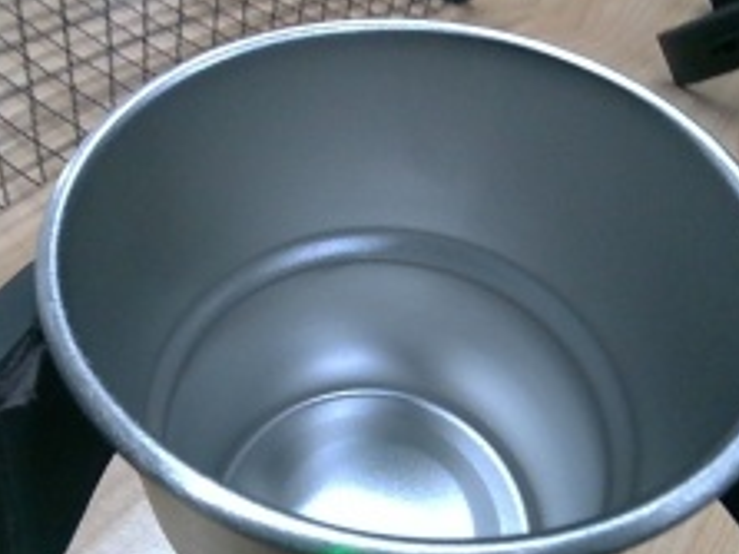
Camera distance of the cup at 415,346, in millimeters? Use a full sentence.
Seen from the camera, the cup at 415,346 lies at a depth of 138 millimeters.
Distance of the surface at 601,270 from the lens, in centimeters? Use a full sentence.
The distance from the camera to the surface at 601,270 is 11.0 centimeters.
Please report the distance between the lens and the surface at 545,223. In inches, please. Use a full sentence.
The estimated depth of the surface at 545,223 from the camera is 4.6 inches.
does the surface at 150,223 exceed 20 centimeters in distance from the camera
No.
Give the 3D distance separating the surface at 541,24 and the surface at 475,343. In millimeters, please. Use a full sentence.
The actual distance between the surface at 541,24 and the surface at 475,343 is close to 239 millimeters.
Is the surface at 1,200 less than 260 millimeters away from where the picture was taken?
Yes.
